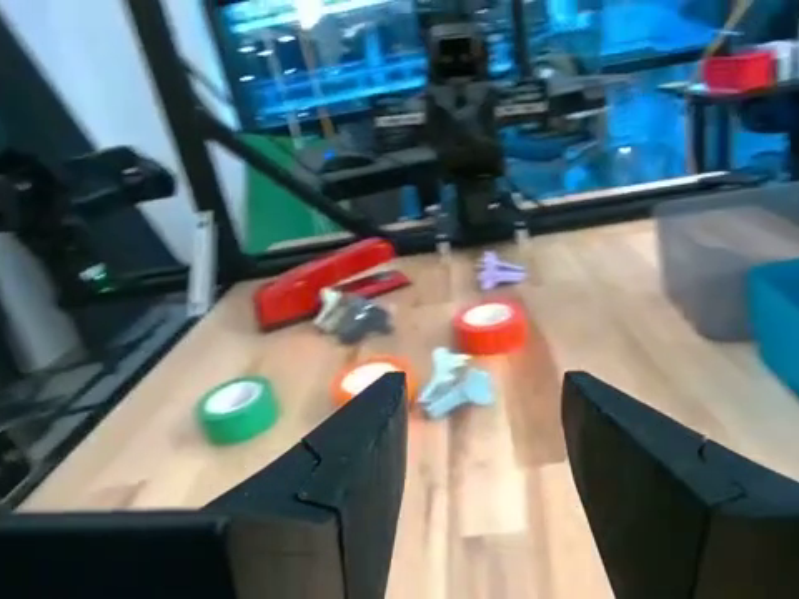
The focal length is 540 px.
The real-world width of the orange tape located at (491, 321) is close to 66 millimeters.
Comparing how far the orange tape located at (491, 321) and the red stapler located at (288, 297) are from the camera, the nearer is the orange tape.
